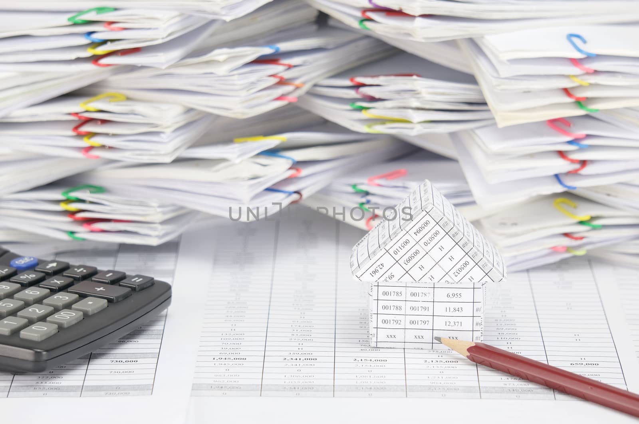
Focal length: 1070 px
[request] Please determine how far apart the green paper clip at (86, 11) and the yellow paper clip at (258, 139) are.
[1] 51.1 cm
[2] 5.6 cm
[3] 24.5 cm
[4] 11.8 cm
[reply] 4
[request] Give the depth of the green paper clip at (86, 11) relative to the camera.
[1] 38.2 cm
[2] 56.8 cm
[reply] 2
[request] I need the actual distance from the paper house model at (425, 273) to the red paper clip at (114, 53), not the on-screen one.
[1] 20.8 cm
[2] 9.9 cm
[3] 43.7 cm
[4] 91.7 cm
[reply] 1
